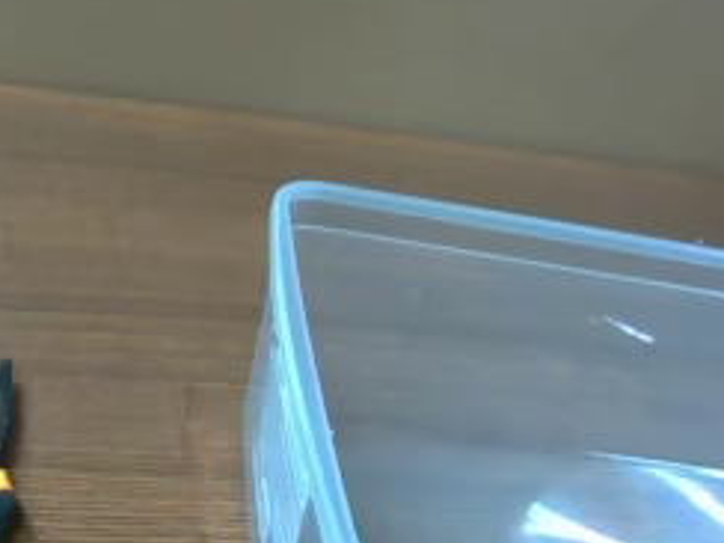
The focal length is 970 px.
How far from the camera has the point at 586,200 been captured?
2.195 ft

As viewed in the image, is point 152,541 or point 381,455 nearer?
point 152,541

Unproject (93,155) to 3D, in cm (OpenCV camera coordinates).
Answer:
(-15.1, -6.5, 52.7)

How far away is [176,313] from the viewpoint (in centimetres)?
42.9

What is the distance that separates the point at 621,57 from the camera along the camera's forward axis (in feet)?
2.27

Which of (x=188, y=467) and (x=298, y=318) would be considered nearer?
(x=298, y=318)

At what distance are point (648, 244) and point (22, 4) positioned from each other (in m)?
0.38

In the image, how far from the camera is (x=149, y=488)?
336 millimetres

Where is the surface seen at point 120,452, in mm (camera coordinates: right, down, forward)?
(-89, 67, 345)

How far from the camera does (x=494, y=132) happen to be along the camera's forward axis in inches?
27.63

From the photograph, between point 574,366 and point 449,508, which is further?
point 574,366

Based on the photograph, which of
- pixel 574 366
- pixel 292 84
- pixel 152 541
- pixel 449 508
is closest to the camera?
pixel 152 541

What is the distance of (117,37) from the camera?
0.58 metres

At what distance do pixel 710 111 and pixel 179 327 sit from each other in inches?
18.61

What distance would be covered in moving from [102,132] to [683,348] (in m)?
0.33

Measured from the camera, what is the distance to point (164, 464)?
34.8 cm

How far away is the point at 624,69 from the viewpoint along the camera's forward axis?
2.290 feet

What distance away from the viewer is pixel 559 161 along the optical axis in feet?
2.34

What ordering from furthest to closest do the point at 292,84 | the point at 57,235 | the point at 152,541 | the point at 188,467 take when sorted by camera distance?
the point at 292,84 → the point at 57,235 → the point at 188,467 → the point at 152,541

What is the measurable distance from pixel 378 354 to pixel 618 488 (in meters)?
0.12

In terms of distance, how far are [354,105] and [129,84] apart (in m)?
0.15

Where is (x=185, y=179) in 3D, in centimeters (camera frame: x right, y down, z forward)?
(-10.0, -5.2, 53.7)

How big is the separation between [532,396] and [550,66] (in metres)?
0.33
